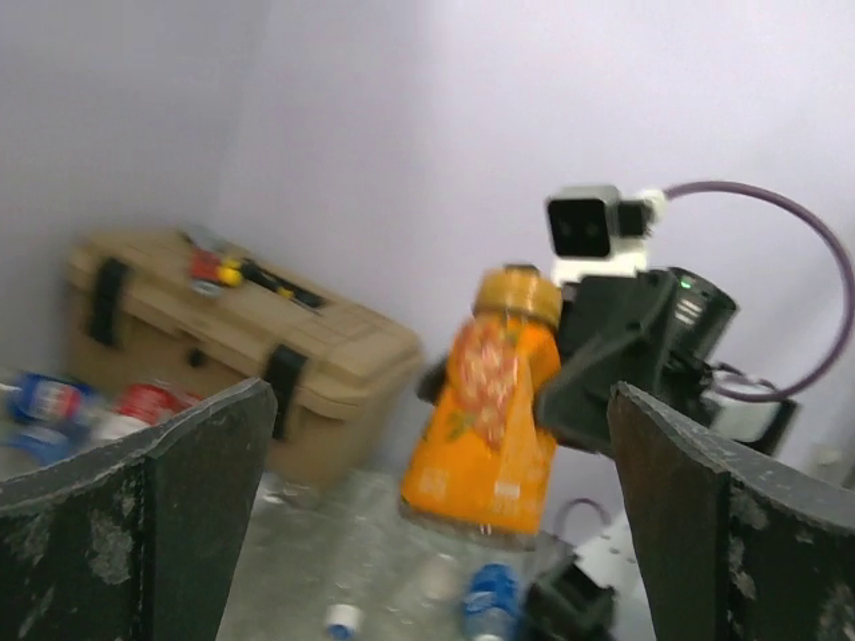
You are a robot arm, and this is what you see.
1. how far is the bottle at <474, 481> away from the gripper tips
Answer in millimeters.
around 86 mm
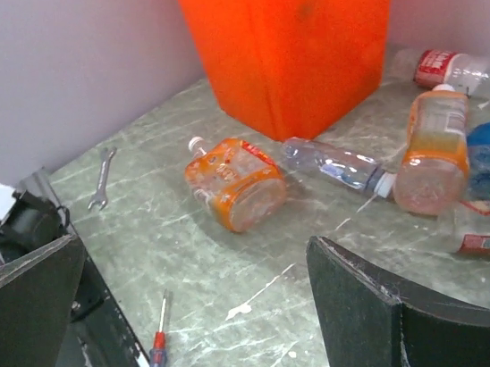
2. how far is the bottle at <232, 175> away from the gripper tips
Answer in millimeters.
around 430 mm
